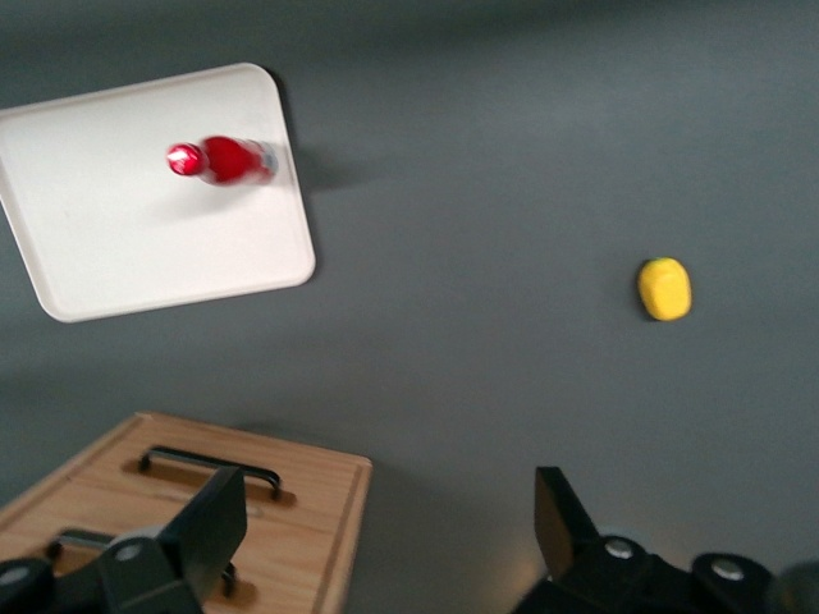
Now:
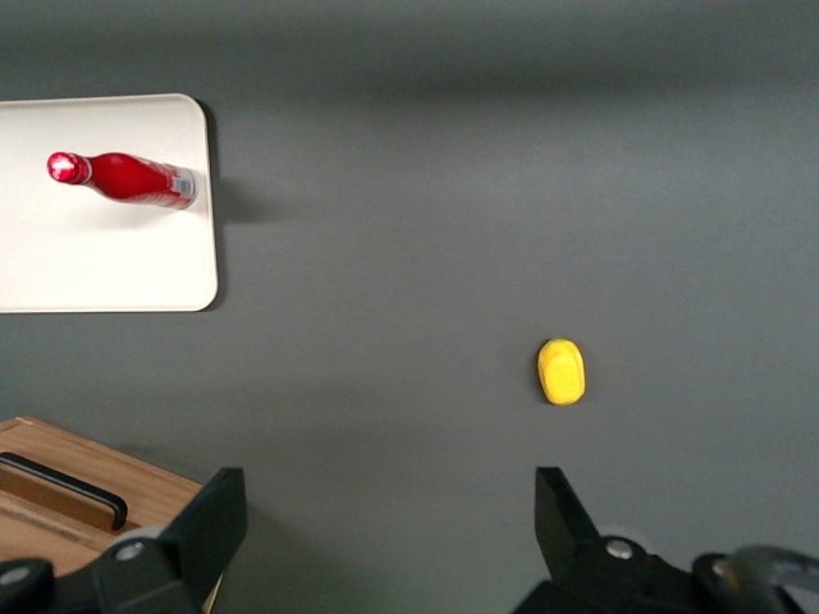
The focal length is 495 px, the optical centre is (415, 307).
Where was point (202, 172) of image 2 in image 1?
[281, 143]
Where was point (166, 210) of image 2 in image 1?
[252, 187]
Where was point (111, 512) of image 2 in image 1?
[267, 484]
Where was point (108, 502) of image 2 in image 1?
[262, 476]
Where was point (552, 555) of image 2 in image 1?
on the gripper
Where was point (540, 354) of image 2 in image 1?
[643, 275]
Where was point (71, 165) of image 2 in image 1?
[190, 156]
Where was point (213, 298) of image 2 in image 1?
[311, 270]
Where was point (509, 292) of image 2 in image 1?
[606, 218]
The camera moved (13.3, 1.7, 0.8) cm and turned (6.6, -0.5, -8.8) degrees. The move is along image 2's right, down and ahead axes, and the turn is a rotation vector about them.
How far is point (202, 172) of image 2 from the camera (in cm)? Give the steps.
Match in image 1: (281, 143)
Lens distortion: small
Corrected for the turn = (281, 143) rotated by (-6.6, 0.5, 8.8) degrees = (311, 187)
Parallax in x = 311 - 202 = 109 px
Pixels from centre = 311 - 415 = -104 px
Depth = (focal length * move right - pixels from centre * move ahead) / parallax = (495 * 13.3 - (-104) * 0.8) / 109 = (6583.5 - (-83.2)) / 109 = 6666.7 / 109 = 61.2 cm
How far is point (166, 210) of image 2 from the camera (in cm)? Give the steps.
Match in image 1: (252, 187)
Lens distortion: small
Corrected for the turn = (252, 187) rotated by (-6.6, 0.5, 8.8) degrees = (276, 224)
Parallax in x = 276 - 166 = 110 px
Pixels from centre = 276 - 415 = -139 px
Depth = (focal length * move right - pixels from centre * move ahead) / parallax = (495 * 13.3 - (-139) * 0.8) / 110 = (6583.5 - (-111.2)) / 110 = 6694.7 / 110 = 60.9 cm
